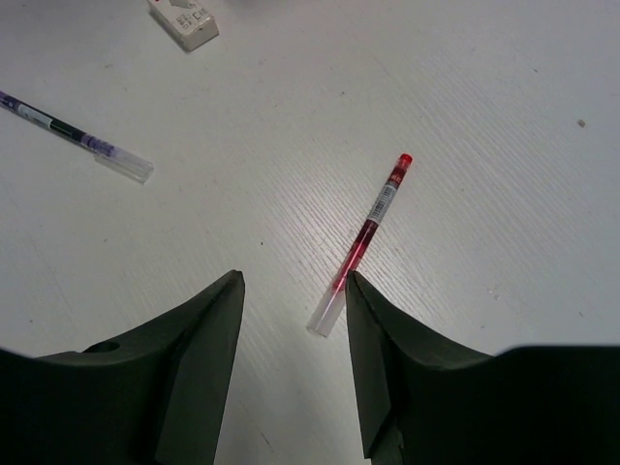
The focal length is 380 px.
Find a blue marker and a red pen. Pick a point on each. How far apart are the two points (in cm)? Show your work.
Blue marker: at (110, 155), depth ≈ 27.9 cm
Red pen: at (330, 307), depth ≈ 25.2 cm
Gap in the image plane ≈ 19.4 cm
Depth gap = 27.9 − 25.2 = 2.7 cm
Distance = √(gap in the image plane² + depth gap²) = √(19.4² + 2.7²) = 19.6 cm
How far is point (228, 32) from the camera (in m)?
0.311
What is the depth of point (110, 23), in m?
0.312
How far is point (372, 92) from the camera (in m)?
0.297
